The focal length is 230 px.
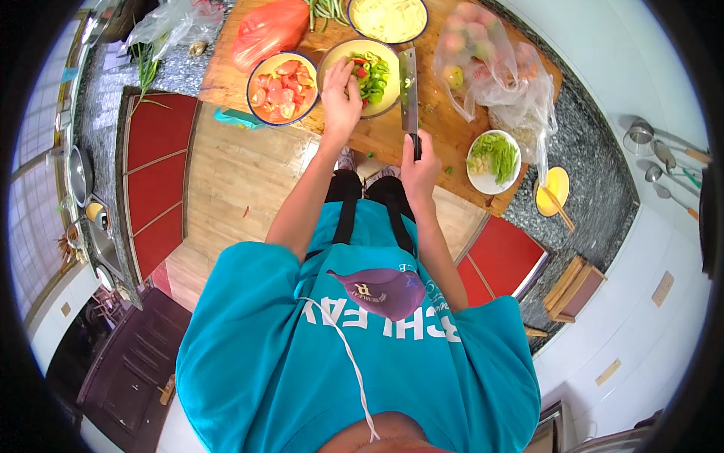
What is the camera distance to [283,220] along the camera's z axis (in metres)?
0.364

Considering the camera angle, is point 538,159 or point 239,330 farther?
point 538,159

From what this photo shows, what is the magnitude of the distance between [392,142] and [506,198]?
39.1 cm

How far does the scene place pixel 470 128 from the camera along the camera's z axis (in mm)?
523

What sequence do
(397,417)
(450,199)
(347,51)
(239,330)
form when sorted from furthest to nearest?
1. (450,199)
2. (347,51)
3. (239,330)
4. (397,417)

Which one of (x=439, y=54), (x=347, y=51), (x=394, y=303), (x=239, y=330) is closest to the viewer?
(x=239, y=330)

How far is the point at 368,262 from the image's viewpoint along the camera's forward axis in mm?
373

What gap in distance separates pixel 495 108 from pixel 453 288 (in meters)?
0.438

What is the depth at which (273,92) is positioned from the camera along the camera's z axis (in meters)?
0.419

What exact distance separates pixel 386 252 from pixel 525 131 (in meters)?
0.496

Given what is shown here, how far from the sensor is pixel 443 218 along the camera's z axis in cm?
144.3

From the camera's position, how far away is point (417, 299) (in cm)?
29.3

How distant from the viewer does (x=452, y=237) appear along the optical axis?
1488 mm

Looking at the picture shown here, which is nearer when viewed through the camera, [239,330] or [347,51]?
[239,330]

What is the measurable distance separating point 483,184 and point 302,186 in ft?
1.560

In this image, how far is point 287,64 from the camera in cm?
39.7

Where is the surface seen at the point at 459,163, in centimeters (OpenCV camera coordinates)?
(26.2, -16.8, 56.6)

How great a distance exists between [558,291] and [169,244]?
2.640 metres

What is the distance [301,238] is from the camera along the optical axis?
1.226ft

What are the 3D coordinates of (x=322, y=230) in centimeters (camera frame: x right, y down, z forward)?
(-8.1, 0.9, 47.6)

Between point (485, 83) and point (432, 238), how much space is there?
1.304ft

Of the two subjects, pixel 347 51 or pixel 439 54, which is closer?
pixel 439 54

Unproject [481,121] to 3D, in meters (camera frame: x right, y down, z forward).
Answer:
(0.314, -0.274, 0.506)
